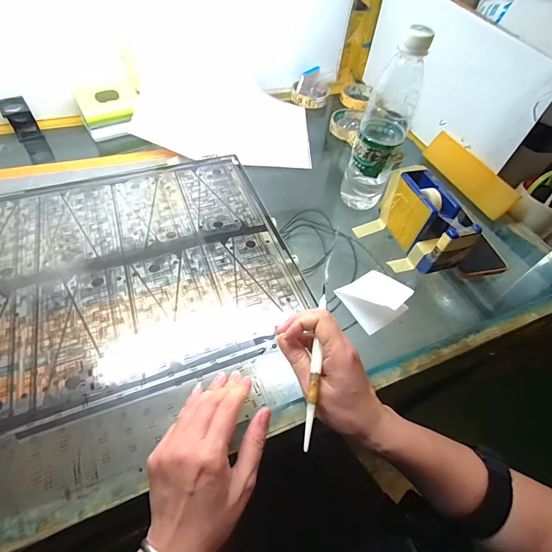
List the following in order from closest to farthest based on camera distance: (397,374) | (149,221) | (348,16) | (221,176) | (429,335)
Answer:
(397,374) → (149,221) → (221,176) → (429,335) → (348,16)

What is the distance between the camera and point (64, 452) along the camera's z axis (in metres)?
0.278

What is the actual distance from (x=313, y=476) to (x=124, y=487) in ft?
0.868

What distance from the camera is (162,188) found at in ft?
1.641

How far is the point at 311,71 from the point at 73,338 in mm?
672

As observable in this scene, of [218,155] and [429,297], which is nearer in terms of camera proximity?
[218,155]

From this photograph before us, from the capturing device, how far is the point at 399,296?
0.375m

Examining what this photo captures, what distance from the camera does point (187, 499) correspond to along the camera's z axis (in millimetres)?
235

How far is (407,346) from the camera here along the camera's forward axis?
1.907ft

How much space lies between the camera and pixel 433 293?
2.087ft

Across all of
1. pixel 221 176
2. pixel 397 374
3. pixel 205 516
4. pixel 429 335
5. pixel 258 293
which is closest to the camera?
pixel 205 516

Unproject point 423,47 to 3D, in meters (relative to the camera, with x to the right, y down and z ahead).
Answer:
(0.159, -0.247, 0.345)

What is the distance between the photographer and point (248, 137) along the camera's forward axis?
594mm

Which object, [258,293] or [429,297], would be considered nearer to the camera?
[258,293]

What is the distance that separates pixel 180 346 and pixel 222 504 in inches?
6.11

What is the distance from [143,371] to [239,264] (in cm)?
16.9

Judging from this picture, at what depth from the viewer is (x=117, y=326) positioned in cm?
35.4

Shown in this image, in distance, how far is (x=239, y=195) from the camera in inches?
19.81

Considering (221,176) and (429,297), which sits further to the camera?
(429,297)

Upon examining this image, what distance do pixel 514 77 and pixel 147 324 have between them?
0.600 metres

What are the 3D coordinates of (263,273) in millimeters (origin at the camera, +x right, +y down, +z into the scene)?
(-16, -4, 413)

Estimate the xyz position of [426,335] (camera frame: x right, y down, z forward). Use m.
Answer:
(0.281, 0.112, 0.598)

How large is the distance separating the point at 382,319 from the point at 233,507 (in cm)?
24.6
